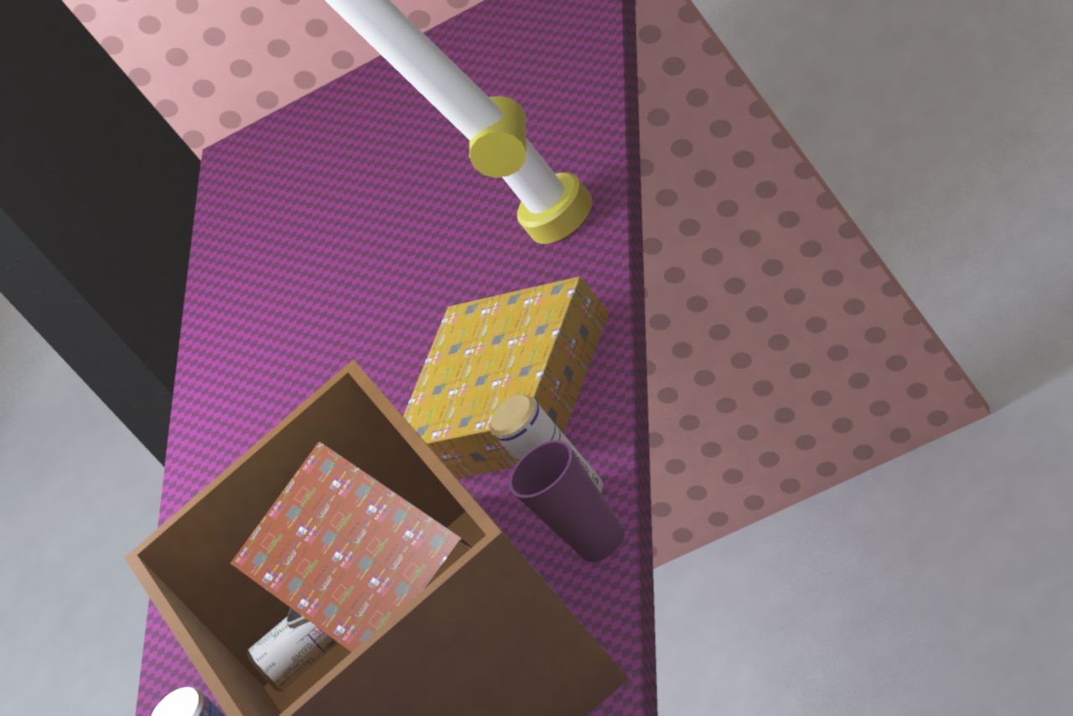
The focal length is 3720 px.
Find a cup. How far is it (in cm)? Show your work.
Position in the image: (567, 500)
Endpoints: (526, 453), (618, 546)
Span in pixels = sqrt((618 - 526)**2 + (546 - 453)**2) = 131 px
Actual span ~ 12.7 cm
Distance from the camera = focal length * actual span / span in pixels = 3720 * 12.7 / 131 = 360.6 cm
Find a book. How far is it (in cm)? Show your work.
Position in the image: (345, 548)
Endpoints: (305, 618), (395, 494)
Span in pixels = sqrt((395 - 305)**2 + (618 - 494)**2) = 153 px
Actual span ~ 14.4 cm
Distance from the camera = focal length * actual span / span in pixels = 3720 * 14.4 / 153 = 350.1 cm
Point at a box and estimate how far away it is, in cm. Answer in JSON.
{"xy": [502, 366], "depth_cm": 383.5}
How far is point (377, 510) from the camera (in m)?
3.505
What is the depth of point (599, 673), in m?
3.459
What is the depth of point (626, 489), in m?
3.675
